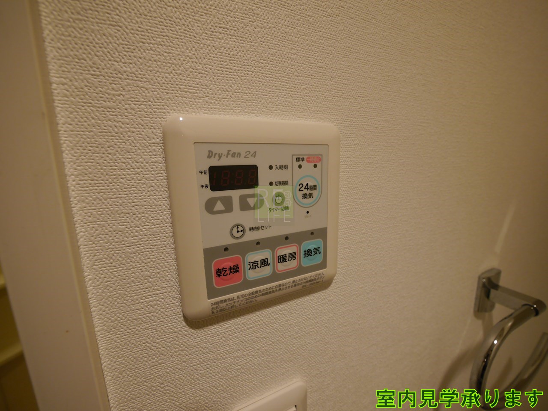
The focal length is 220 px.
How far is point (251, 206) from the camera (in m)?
0.140
